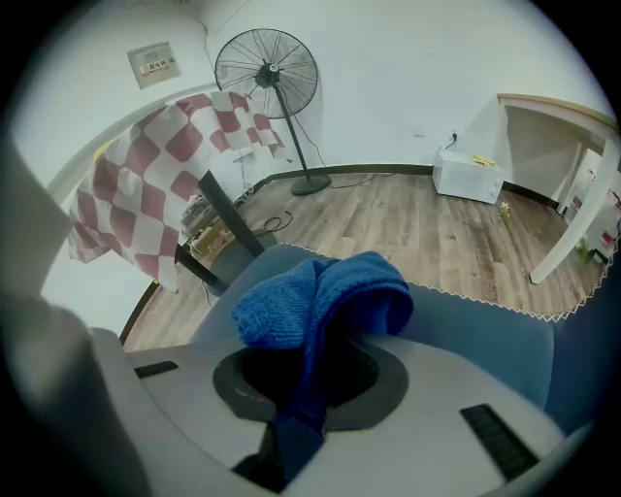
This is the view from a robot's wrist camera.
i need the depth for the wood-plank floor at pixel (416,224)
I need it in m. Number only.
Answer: 0.708
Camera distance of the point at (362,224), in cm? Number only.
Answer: 82.6
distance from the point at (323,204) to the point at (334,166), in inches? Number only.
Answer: 24.4
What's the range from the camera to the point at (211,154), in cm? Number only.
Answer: 24.6
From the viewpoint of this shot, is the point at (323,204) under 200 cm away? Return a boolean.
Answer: true
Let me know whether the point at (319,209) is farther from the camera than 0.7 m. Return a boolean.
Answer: true
